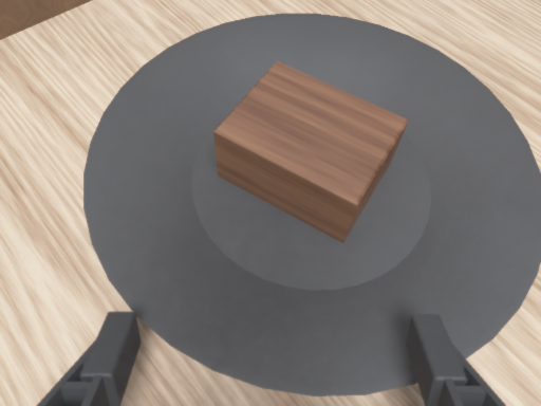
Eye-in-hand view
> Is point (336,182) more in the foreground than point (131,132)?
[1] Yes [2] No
1
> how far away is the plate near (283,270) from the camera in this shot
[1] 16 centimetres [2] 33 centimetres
1
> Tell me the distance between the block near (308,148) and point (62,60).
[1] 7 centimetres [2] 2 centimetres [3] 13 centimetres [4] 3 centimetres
3
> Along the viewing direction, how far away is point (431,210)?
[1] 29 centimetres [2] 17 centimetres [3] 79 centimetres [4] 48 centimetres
2
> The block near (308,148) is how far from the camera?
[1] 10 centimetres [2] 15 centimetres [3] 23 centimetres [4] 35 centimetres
2
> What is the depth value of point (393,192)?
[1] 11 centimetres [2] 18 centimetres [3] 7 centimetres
2
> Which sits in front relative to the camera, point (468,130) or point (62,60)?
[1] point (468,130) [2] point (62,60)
1
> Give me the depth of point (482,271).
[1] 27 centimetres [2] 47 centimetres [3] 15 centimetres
3
